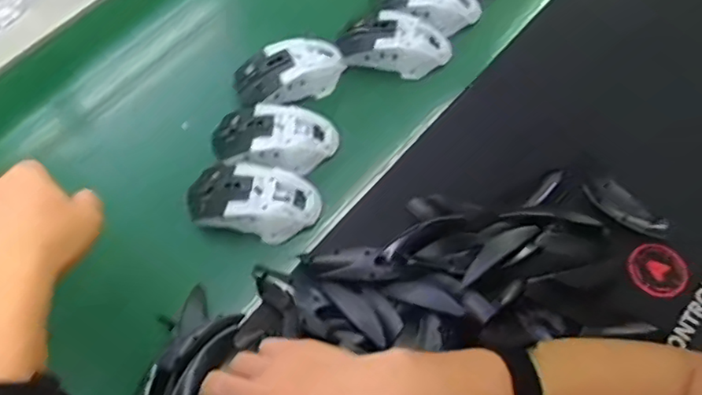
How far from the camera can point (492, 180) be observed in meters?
0.767

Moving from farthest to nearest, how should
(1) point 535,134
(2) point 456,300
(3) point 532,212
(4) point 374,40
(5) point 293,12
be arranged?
(5) point 293,12, (1) point 535,134, (4) point 374,40, (3) point 532,212, (2) point 456,300

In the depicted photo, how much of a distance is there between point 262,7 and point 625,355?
2441mm

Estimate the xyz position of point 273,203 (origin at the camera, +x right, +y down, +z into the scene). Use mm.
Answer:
(-67, 5, 512)

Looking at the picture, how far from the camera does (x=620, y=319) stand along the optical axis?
1.576 feet

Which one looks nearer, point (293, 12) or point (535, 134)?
point (535, 134)

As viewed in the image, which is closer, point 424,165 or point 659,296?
point 659,296

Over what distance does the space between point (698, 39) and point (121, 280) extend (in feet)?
2.940

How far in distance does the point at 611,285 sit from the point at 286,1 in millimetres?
2313

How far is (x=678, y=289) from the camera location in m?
0.506

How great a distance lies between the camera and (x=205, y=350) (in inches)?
17.49

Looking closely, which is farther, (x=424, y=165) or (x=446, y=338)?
(x=424, y=165)

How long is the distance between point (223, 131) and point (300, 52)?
0.362ft

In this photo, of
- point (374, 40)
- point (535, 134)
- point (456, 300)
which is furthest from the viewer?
point (535, 134)

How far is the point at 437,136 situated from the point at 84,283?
21.61 inches

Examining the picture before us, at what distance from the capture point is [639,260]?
1.691 ft

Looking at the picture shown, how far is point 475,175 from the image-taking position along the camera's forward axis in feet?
2.531

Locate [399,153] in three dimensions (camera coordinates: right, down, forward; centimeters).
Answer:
(4.8, -4.3, 58.8)

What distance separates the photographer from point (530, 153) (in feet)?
2.386

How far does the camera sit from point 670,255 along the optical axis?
1.708ft

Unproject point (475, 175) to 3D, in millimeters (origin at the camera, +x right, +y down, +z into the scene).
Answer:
(162, -29, 771)

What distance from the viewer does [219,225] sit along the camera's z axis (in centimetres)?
52.7

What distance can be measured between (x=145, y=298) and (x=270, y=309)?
0.510 metres
